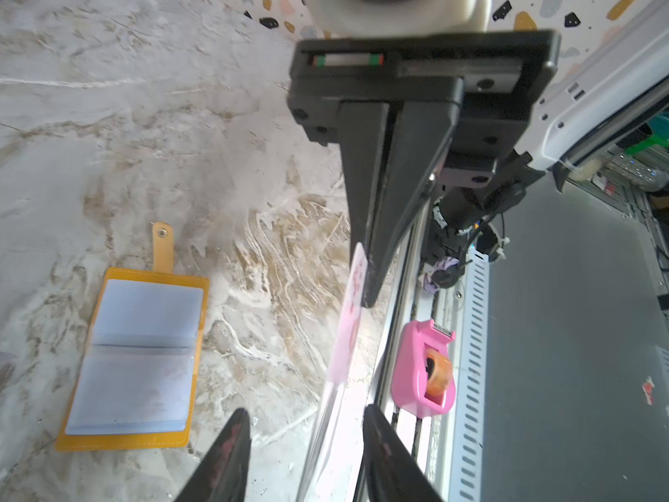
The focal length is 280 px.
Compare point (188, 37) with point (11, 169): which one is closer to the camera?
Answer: point (11, 169)
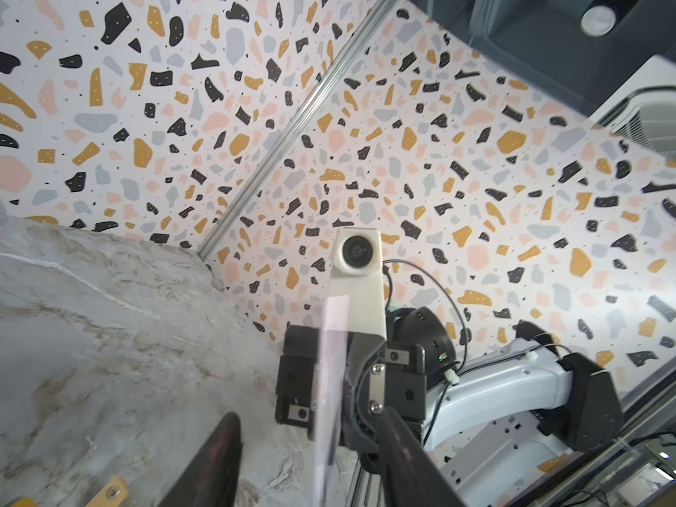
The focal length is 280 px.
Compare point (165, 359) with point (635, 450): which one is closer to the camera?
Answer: point (165, 359)
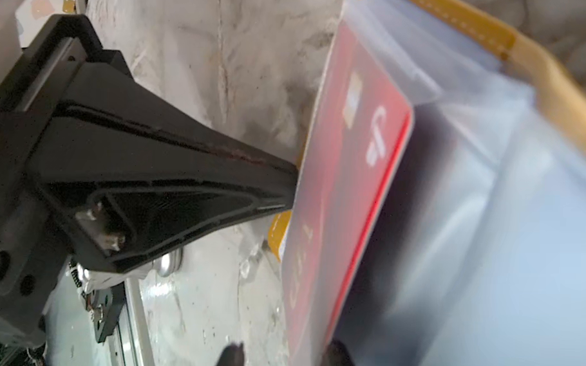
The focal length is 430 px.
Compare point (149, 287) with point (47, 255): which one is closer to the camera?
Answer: point (47, 255)
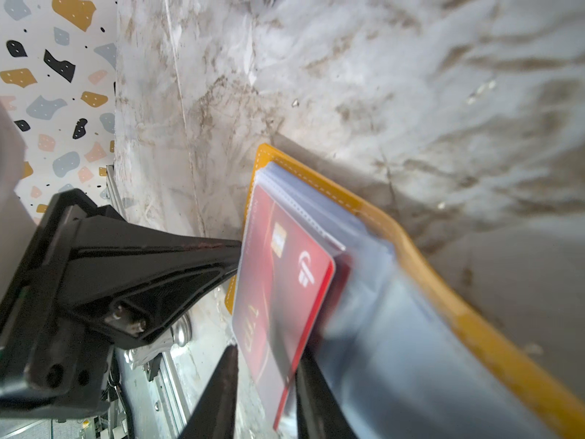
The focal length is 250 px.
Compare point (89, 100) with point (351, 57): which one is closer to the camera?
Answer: point (351, 57)
